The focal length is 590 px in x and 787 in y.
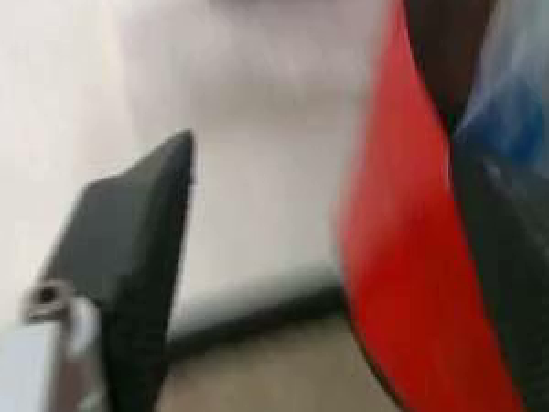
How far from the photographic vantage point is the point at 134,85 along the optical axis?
473 mm

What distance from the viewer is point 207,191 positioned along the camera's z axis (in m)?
0.53

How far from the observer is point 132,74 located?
468mm

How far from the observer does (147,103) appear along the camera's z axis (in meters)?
0.48

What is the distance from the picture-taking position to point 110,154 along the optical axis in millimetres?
494

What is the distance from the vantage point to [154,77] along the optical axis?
473 millimetres
